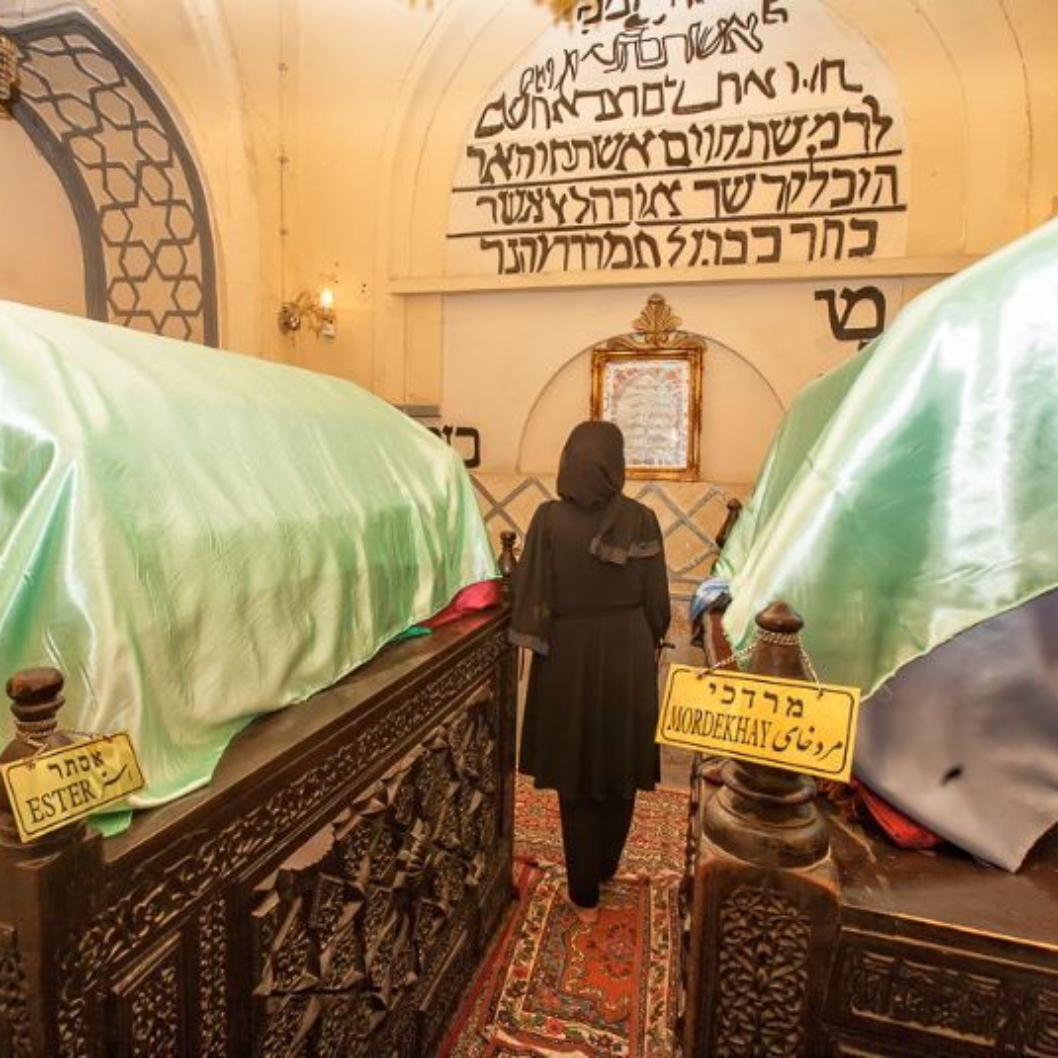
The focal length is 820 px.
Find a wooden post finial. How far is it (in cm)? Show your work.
Location: (772, 792)
Opposite edges: (768, 865), (778, 602)
Span in pixels = √((778 − 768)² + (865 − 602)²) = 263 px
Physical span ≈ 37.5 cm
Distance = focal length × physical span ÷ span in pixels = 820 × 37.5 ÷ 263 = 116.9 cm
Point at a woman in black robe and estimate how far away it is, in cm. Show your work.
Location: (590, 651)
Opposite edges: (590, 916), (594, 422)
Span in pixels = √((594 − 590)² + (916 − 422)²) = 494 px
Physical span ≈ 146.6 cm
Distance = focal length × physical span ÷ span in pixels = 820 × 146.6 ÷ 494 = 243.3 cm
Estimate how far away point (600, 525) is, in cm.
237.7
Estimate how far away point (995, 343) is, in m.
1.180
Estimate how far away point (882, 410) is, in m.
1.209
